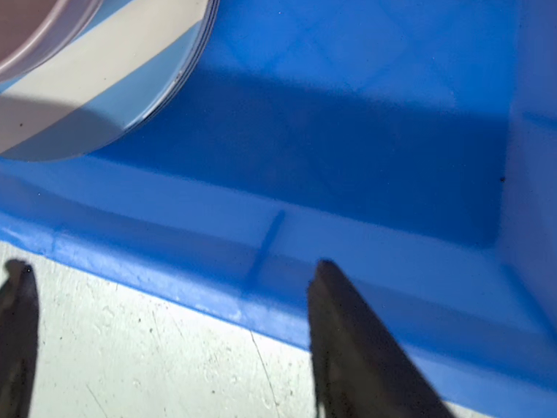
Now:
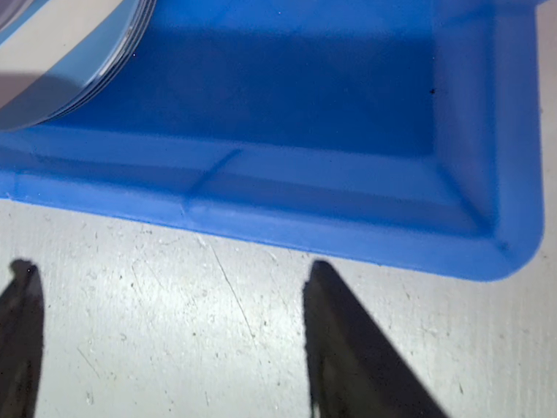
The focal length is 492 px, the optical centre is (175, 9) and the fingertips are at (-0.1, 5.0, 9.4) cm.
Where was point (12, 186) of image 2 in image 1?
[49, 243]
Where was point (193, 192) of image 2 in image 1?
[250, 283]
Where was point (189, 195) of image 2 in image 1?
[246, 288]
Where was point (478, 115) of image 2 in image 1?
out of view
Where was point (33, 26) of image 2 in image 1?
[75, 53]
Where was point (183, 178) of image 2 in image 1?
[235, 259]
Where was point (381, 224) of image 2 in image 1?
[468, 360]
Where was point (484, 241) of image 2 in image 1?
out of view
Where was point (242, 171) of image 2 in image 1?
[296, 252]
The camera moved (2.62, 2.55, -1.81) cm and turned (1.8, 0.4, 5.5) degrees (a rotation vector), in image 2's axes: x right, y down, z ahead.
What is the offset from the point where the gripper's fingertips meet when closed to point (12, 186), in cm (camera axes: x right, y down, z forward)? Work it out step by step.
Same point in image 1: (49, 243)
Lens distortion: small
Without the rotation = (49, 243) rotated by (-1.8, -0.4, -5.5) degrees = (67, 274)
Shift in y = 274 - 186 = 88 px
Pixels from centre = 274 - 9 = 265 px
Depth = (focal length * move down - pixels from centre * move ahead) / shift = (492 * 2.55 - 265 * (-1.81)) / 88 = (1254.6 - (-479.65)) / 88 = 1734.25 / 88 = 19.7 cm
Right of the camera ≈ -6.5 cm
Down from the camera ≈ 6.6 cm
Offset = (right, down, depth) - fingertips = (-6.5, 6.6, 19.7) - (-0.1, 5.0, 9.4) = (-6.4, 1.6, 10.3) cm
Would the fingertips close on that exact spot? no
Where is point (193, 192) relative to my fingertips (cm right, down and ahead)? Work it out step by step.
Same point in image 1: (250, 283)
Lens distortion: small
Without the rotation = (250, 283) rotated by (-1.8, -0.4, -5.5) degrees = (275, 295)
Shift in y = 295 - 192 = 103 px
Pixels from centre = 295 - 9 = 286 px
Depth = (focal length * move down - pixels from centre * move ahead) / shift = (492 * 2.55 - 286 * (-1.81)) / 103 = (1254.6 - (-517.66)) / 103 = 1772.26 / 103 = 17.2 cm
Right of the camera ≈ 0.6 cm
Down from the camera ≈ 6.0 cm
Offset = (right, down, depth) - fingertips = (0.6, 6.0, 17.2) - (-0.1, 5.0, 9.4) = (0.7, 1.0, 7.8) cm
Would the fingertips close on that exact spot? no
